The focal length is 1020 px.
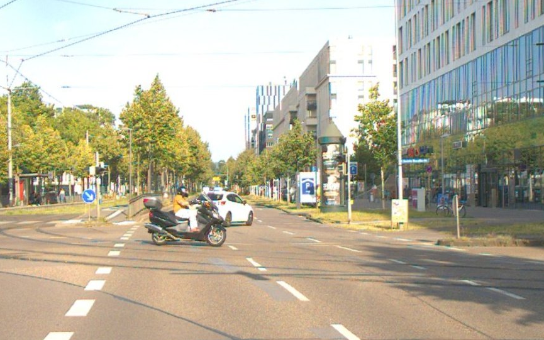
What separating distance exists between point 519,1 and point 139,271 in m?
52.9

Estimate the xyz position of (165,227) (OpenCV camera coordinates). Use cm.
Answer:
(-289, 148, 2727)

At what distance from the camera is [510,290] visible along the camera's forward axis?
14.6 metres

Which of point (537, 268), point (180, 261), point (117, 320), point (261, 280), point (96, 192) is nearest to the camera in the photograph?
point (117, 320)

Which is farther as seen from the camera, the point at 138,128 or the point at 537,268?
the point at 138,128

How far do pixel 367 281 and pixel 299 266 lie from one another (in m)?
3.08

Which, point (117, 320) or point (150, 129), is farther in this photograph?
point (150, 129)

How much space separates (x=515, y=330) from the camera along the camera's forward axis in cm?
1095

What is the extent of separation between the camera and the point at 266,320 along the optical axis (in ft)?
37.9

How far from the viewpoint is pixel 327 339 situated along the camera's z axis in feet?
33.5

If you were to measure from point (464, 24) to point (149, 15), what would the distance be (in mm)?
57890

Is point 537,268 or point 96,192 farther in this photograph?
point 96,192

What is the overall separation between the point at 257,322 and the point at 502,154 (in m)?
61.7

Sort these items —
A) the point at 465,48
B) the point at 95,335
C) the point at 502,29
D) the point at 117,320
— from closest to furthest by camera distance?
1. the point at 95,335
2. the point at 117,320
3. the point at 502,29
4. the point at 465,48

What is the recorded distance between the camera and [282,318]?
11741 mm

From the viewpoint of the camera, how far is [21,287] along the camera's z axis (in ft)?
50.3

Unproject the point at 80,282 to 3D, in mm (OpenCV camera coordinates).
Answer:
(-3106, 1730, 16294)

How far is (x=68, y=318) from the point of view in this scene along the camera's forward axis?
11.7 meters

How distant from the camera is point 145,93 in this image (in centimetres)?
7474

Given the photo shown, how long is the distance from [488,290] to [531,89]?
51551 mm

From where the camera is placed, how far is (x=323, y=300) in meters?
13.5

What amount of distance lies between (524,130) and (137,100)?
2491 centimetres

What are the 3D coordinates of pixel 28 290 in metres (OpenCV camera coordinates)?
(-3.59, 1.70, 14.83)
